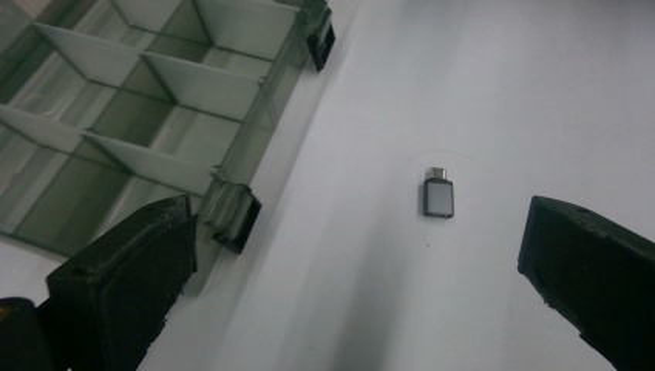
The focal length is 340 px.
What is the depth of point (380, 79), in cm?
20.8
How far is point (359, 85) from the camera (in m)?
0.206
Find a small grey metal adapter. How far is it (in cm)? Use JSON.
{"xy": [437, 186], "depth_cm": 17.2}
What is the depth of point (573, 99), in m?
0.201
